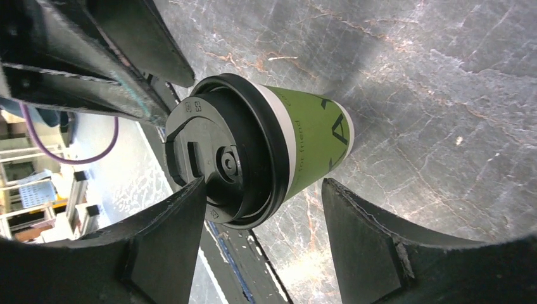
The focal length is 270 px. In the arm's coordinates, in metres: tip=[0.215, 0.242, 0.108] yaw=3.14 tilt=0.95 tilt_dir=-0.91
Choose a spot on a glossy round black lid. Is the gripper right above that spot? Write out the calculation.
Glossy round black lid: at (217, 150)
Going straight down, the gripper lands at: (264, 183)
Error right in the image ≈ -0.012 m
Error up in the image ≈ 0.021 m
Image right, in the arm's axes = (cos(yaw), sin(yaw)) = (cos(3.14), sin(3.14)) = (-1.000, 0.002)
Image up, in the arm's axes = (-sin(yaw), cos(yaw)) = (-0.002, -1.000)
Move = error right × image right + error up × image up = -0.012 × (-1.000, 0.002) + 0.021 × (-0.002, -1.000) = (0.012, -0.021) m
Goal = tip + move = (0.215, 0.242) + (0.012, -0.021) = (0.227, 0.221) m
Length of the move = √(0.012² + (-0.021)²) = 0.024 m
Lined up (within 0.02 m)? 0.024 ≥ 0.02, so no
